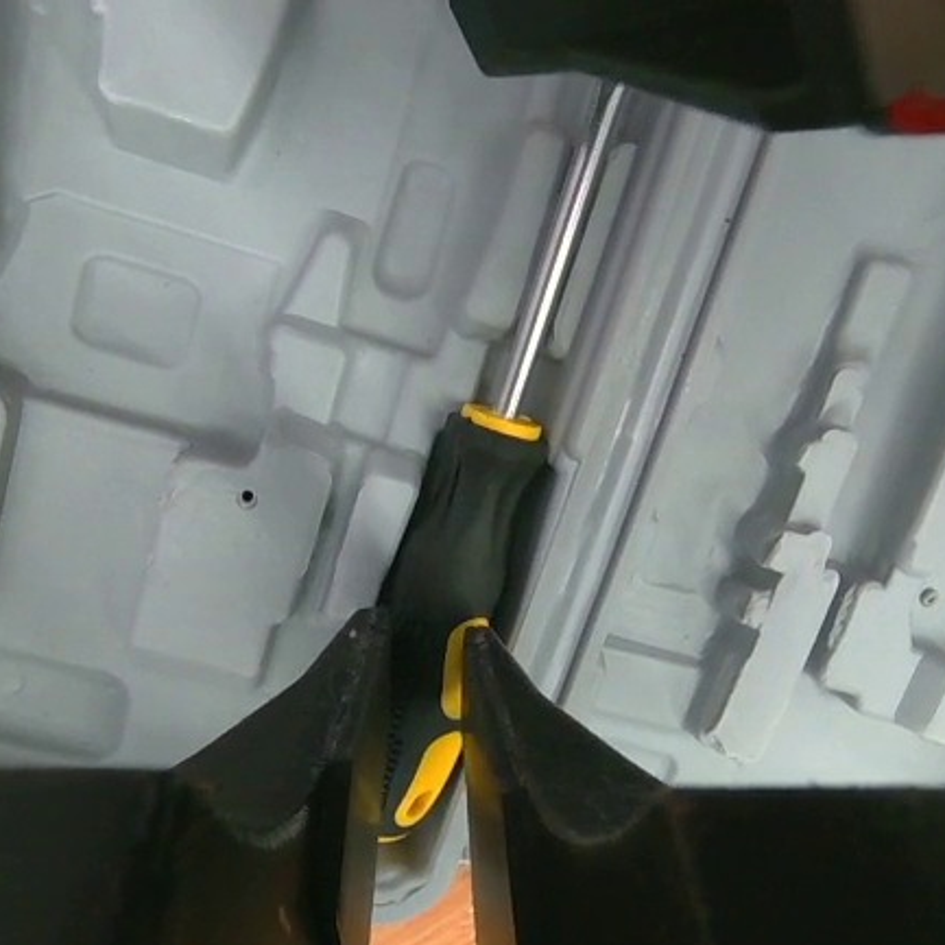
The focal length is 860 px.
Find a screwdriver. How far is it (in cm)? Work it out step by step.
Location: (489, 457)
Edges: (434, 441), (544, 477)
Size in pixels = √((544 − 434)² + (477 − 441)²) = 116 px
True size ≈ 1.9 cm
Distance = focal length × true size ÷ size in pixels = 860 × 1.9 ÷ 116 = 14.1 cm
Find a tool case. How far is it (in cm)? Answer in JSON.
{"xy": [204, 249], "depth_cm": 14.4}
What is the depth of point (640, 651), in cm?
16.8
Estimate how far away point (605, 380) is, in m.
0.137
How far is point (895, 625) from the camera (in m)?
0.166
